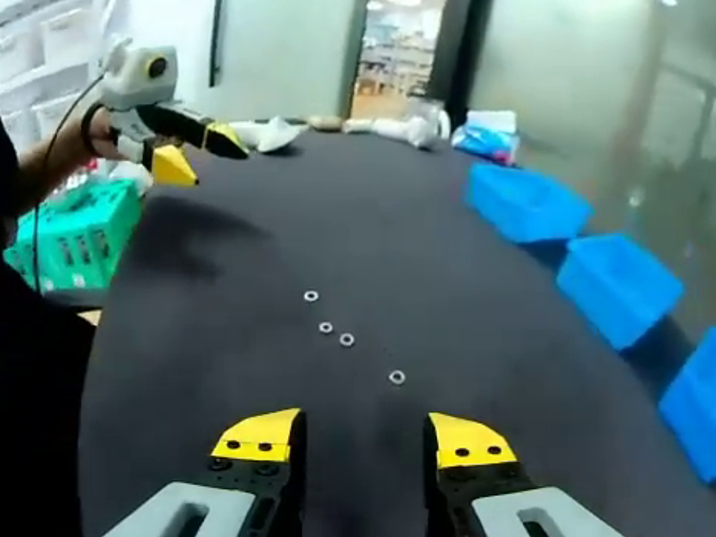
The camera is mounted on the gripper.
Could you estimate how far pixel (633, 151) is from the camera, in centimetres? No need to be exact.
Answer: 37
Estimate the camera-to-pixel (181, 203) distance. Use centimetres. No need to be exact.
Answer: 33
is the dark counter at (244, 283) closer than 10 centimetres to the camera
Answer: nope
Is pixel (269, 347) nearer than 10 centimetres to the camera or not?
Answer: nope
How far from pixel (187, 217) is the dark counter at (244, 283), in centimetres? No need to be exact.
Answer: 13
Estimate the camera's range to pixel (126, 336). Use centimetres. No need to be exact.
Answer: 18
